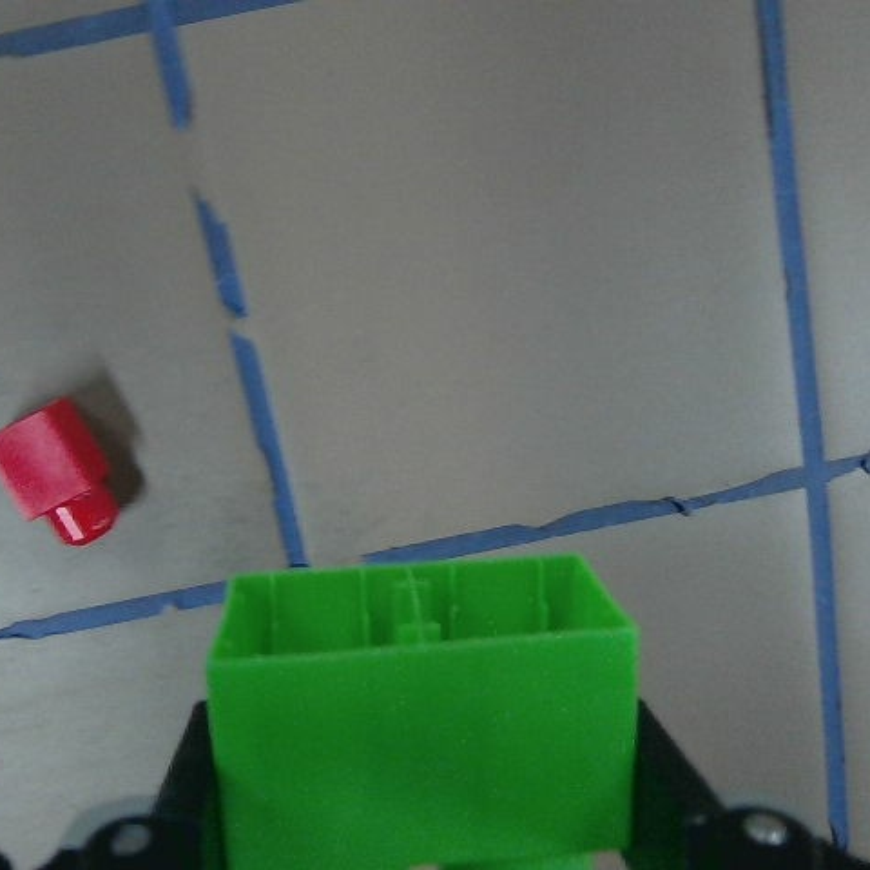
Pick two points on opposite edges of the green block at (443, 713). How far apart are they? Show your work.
Physical size ~ 6.2 cm
Endpoints: (211, 713), (635, 713)
Apparent size = 635 - 211 = 424 px
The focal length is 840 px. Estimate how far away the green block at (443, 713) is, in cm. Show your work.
Depth = focal length * physical size / apparent size = 840 * 6.2 / 424 = 12.3 cm
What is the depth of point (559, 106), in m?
0.341
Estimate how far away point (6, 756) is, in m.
0.395
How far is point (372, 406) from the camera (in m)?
0.365
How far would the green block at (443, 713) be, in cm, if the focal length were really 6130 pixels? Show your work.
Depth = focal length * physical size / apparent size = 6130 * 6.2 / 424 = 89.6 cm
